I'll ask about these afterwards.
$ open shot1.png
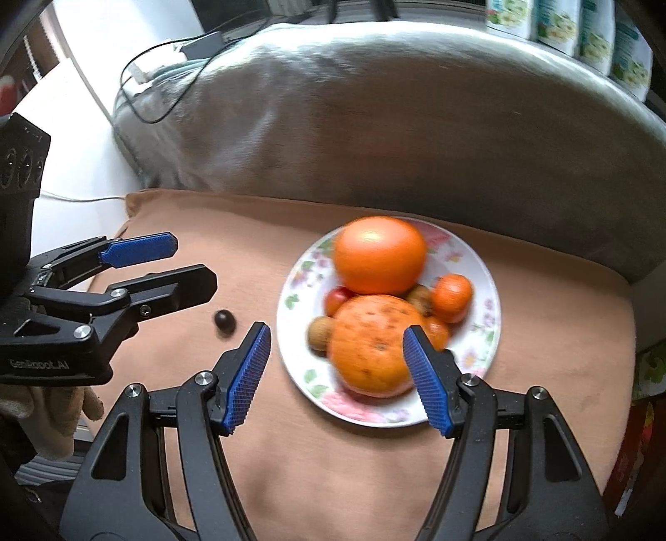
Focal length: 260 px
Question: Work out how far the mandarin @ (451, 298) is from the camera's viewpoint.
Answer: Around 17.0 cm.

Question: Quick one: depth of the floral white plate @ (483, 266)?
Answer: Around 18.8 cm.

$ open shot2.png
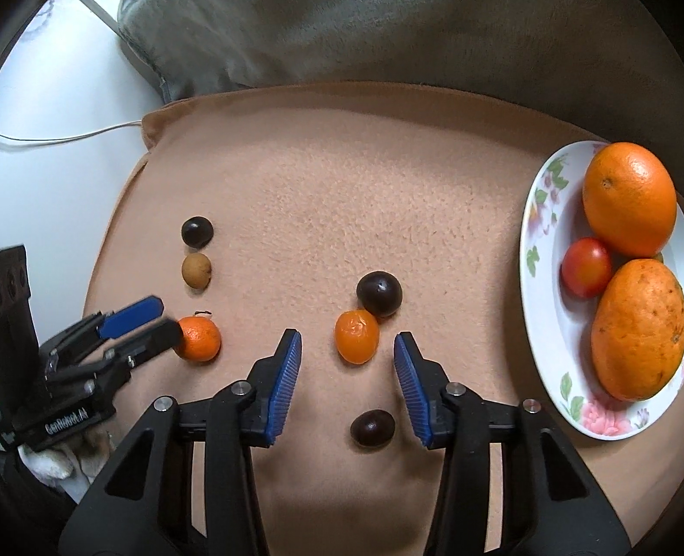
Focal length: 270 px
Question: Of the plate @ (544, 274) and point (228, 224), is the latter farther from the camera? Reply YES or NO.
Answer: YES.

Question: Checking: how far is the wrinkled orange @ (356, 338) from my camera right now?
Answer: Around 13.1 cm.

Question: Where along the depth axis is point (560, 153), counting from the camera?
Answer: Around 10.4 cm.

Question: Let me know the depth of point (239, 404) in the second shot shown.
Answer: Around 7.0 cm.

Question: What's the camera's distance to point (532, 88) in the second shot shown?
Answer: Around 10.2 cm.

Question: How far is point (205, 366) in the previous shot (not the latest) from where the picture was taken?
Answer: Around 23.0 cm.

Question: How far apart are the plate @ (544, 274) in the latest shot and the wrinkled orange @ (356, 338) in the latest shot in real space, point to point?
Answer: Around 10.2 cm.

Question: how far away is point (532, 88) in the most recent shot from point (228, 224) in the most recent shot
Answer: Around 24.3 cm.

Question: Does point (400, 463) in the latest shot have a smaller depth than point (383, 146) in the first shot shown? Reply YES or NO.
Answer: YES.

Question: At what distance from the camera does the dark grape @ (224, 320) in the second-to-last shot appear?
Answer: Around 23.4 cm.

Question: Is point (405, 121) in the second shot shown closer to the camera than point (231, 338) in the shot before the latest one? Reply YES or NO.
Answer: YES.

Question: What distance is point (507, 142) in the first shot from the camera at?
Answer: Around 13.7 cm.

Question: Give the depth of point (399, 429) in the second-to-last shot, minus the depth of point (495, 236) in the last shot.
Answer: 3.2 cm.

